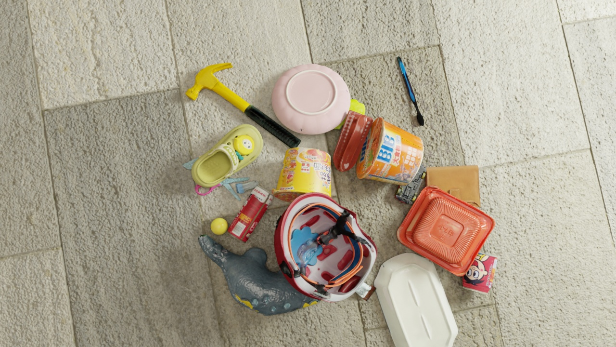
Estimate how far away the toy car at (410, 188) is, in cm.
108.5
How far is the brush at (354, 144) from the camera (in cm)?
105.3
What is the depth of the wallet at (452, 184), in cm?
109.2
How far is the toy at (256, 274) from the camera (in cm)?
101.9
